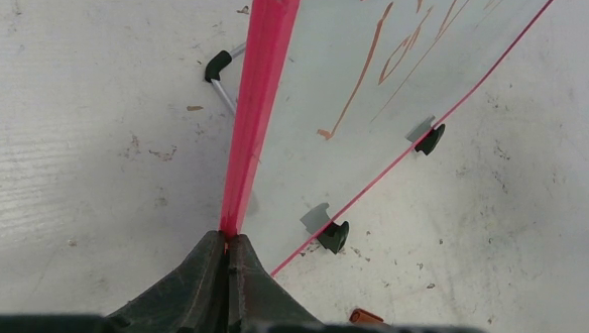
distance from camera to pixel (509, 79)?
Roughly 21.3 in.

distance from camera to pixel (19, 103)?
Roughly 9.6 in.

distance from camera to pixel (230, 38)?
Roughly 13.1 in.

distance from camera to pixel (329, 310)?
Roughly 13.9 in.

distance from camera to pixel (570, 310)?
Roughly 21.9 in.

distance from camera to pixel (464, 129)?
Roughly 18.9 in.

